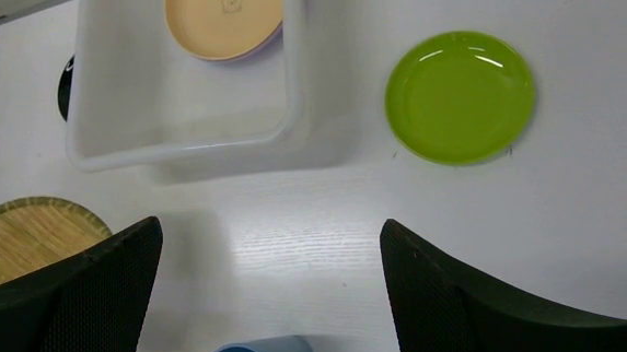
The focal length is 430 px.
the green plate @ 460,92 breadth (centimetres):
15
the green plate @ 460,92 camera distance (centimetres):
47
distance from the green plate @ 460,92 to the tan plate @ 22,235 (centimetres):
49
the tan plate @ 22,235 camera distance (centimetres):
45
